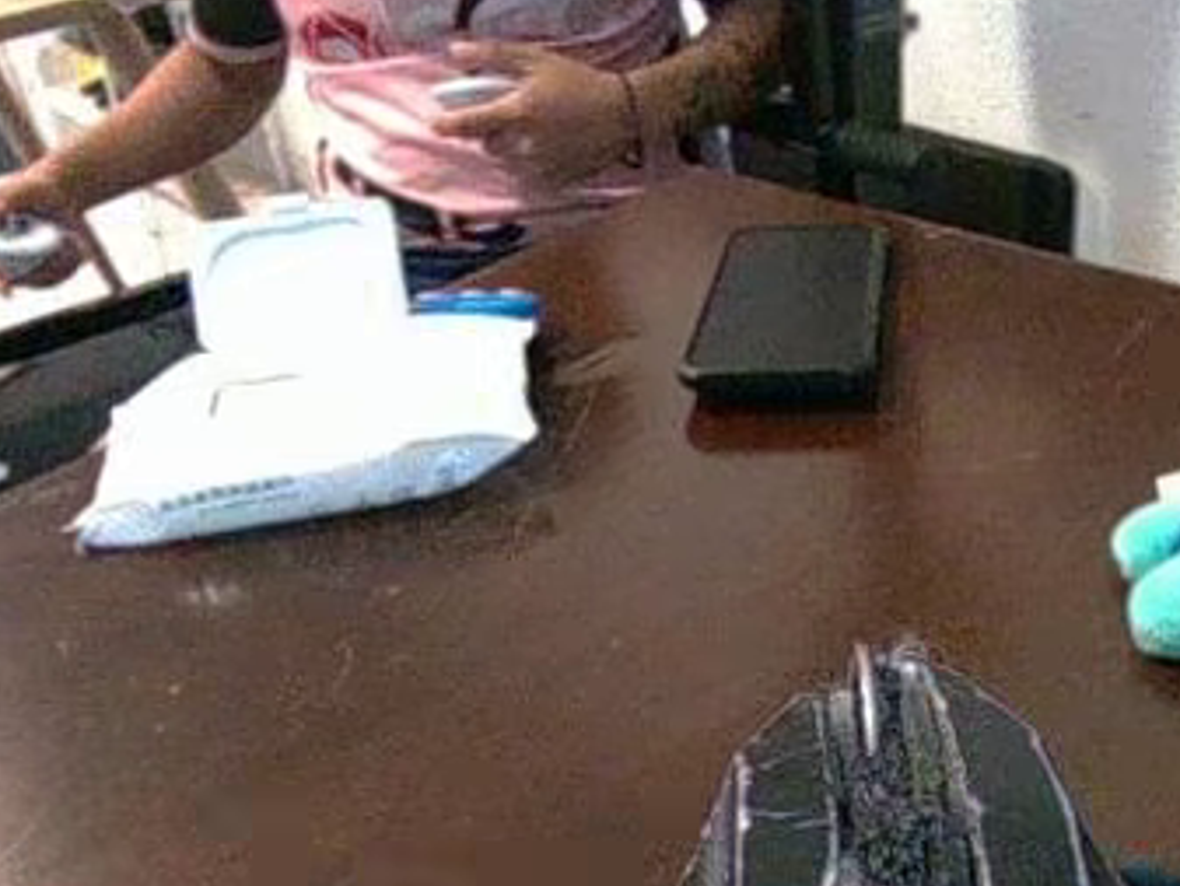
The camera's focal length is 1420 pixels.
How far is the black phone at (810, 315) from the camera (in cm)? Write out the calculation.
Real size ≈ 7.5 cm
Endpoints: (702, 315), (884, 315)
Apparent size = 884 − 702 = 182 px
Depth = focal length × real size / apparent size = 1420 × 7.5 / 182 = 58.5 cm
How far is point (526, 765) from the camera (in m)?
0.396
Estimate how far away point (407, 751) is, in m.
0.406
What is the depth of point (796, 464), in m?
0.512
